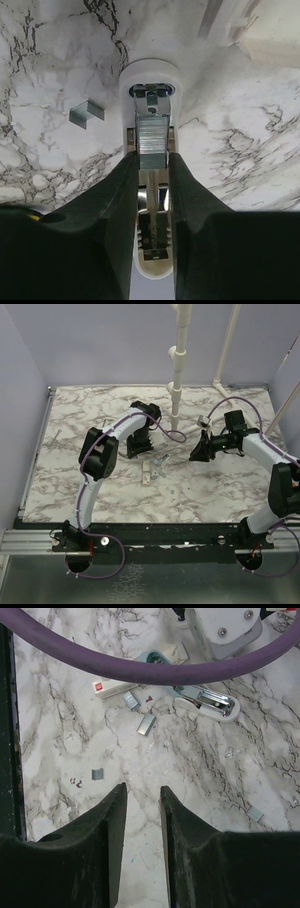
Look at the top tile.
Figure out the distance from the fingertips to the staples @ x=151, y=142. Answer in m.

My estimate: 0.01 m.

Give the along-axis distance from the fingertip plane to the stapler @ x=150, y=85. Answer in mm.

I'd say 15 mm.

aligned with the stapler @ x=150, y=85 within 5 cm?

yes

